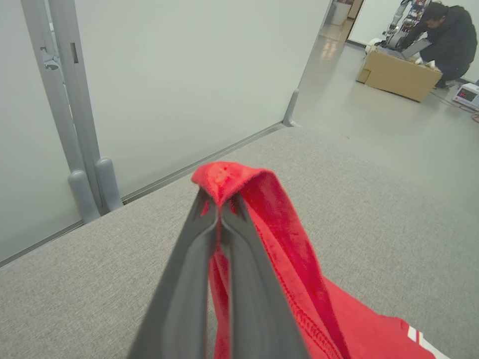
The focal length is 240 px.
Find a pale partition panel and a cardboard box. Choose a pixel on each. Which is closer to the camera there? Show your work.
Pale partition panel: pixel (170, 75), depth ≈ 59.2 cm
Cardboard box: pixel (398, 75), depth ≈ 213.5 cm
Depths: 59.2 < 213.5
Closer: pale partition panel
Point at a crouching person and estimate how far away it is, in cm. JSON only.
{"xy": [450, 34], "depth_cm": 227.2}
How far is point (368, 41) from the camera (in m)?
3.624
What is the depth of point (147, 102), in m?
0.588
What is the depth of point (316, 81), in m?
2.179
